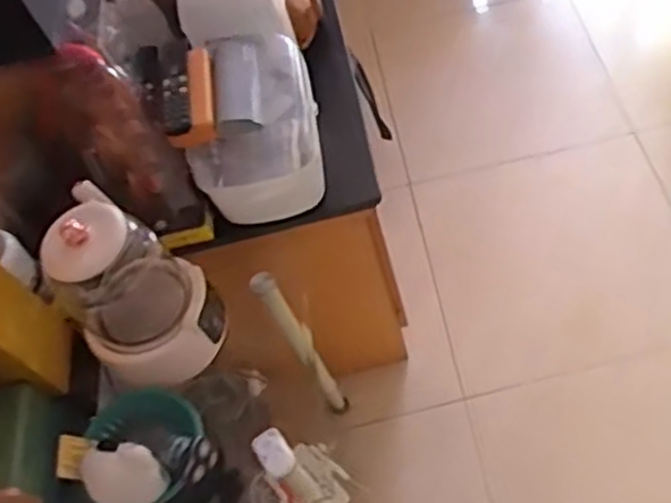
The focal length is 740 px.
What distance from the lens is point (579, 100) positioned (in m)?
1.848

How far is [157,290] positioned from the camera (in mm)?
967

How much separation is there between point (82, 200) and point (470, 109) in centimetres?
119.4

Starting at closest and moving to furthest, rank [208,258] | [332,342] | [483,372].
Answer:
[208,258], [332,342], [483,372]

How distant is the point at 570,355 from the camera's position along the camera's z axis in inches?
59.62

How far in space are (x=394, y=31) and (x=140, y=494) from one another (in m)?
1.532

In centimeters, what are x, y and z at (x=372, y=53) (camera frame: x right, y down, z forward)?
(11.3, -54.4, 205.0)

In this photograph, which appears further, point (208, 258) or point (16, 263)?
point (208, 258)

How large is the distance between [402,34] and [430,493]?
1277 millimetres

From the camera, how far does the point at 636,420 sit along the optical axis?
1397 millimetres

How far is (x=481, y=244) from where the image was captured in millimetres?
1687

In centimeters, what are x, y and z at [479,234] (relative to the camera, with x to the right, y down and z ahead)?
(34.4, -4.0, 170.4)

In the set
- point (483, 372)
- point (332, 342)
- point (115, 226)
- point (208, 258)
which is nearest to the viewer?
point (115, 226)

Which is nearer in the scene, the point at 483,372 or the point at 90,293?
the point at 90,293

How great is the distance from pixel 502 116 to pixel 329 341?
2.997 feet

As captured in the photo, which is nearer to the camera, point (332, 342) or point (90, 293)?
point (90, 293)

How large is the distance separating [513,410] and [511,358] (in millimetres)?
119

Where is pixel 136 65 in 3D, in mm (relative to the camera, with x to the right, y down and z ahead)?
(-274, -265, 1110)

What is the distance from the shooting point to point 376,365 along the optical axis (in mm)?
1456

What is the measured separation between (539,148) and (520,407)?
691mm

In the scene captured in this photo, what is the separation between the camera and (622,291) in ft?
5.161

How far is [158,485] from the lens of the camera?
3.044ft

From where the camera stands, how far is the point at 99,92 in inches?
41.38
